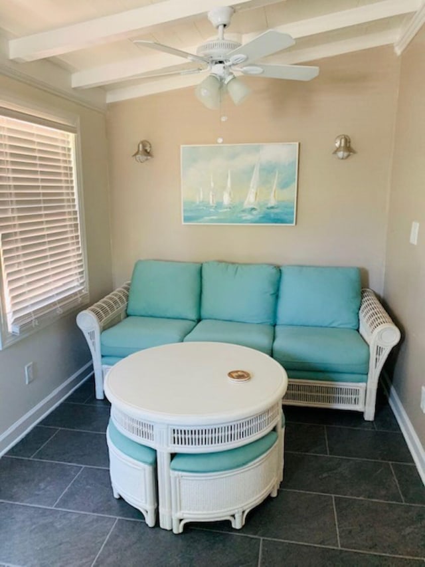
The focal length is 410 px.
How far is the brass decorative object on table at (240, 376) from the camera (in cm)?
210.2
